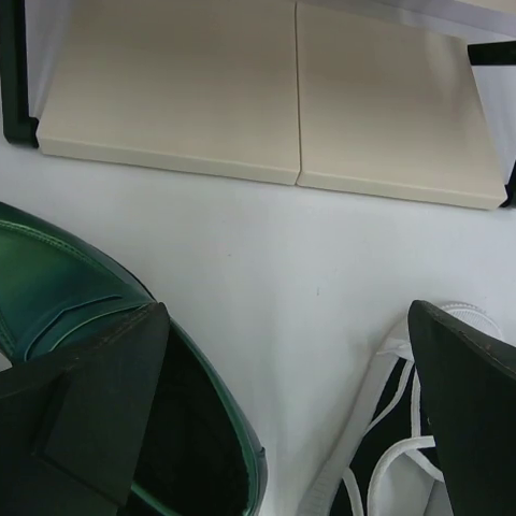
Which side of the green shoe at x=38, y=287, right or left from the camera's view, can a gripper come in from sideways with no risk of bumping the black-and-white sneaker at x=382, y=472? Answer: left
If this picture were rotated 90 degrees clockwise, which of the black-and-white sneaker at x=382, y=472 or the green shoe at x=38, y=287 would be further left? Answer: the black-and-white sneaker
